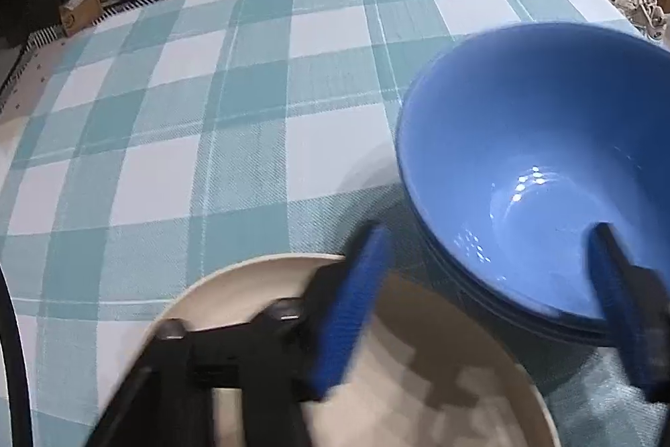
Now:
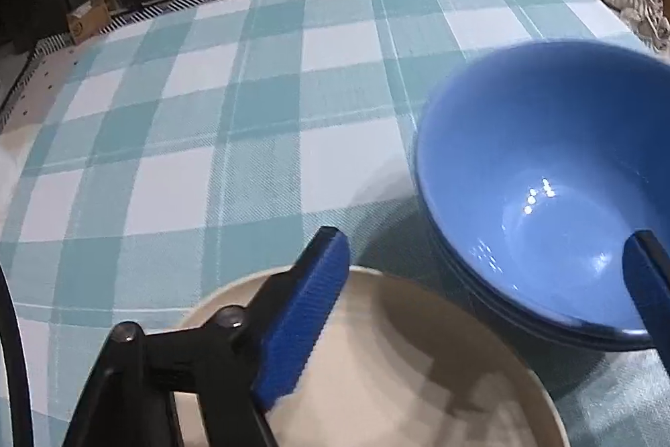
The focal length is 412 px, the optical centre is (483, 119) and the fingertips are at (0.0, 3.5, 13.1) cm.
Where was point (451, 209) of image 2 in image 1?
[436, 196]
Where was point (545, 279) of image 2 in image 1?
[534, 270]
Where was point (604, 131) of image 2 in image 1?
[596, 118]
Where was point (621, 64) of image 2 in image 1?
[613, 47]
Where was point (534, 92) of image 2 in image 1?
[523, 76]
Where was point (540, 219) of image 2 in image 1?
[530, 208]
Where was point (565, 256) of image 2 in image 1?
[555, 246]
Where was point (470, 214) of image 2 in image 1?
[456, 202]
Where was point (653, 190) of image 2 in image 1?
[646, 179]
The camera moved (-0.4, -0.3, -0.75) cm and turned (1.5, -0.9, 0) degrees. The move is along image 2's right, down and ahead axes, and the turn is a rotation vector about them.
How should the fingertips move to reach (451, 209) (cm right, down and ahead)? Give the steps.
Same point in image 1: (436, 196)
Lens distortion: small
With the camera's turn undone = (436, 196) rotated by (-1.5, 0.9, 0) degrees = (442, 207)
Disparity in x = 442 − 451 = -9 px, too small to triangulate
Estimated depth ≈ 20.8 cm
Right of the camera = (x − centre x) × depth ÷ focal length = (451 − 483) × 20.8 ÷ 412 = -1.6 cm
Down from the camera = (y − centre y) × depth ÷ focal length = (209 − 119) × 20.8 ÷ 412 = 4.5 cm
From the fingertips = (right, down, depth) − fingertips = (-1.6, 4.5, 20.8) − (0.0, 3.5, 13.1) = (-1.6, 1.0, 7.7) cm
If I closed now, would that point be between the fingertips? no
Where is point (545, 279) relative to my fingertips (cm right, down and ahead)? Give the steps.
Same point in image 1: (534, 270)
Lens distortion: small
With the camera's turn undone = (534, 270) rotated by (-1.5, 0.9, 0) degrees = (541, 283)
Disparity in x = 541 − 545 = -4 px, too small to triangulate
Estimated depth ≈ 22.7 cm
Right of the camera ≈ 3.7 cm
Down from the camera ≈ 9.4 cm
From the fingertips = (right, down, depth) − fingertips = (3.7, 9.4, 22.7) − (0.0, 3.5, 13.1) = (3.7, 5.9, 9.6) cm
If I closed now, would that point be between the fingertips? no
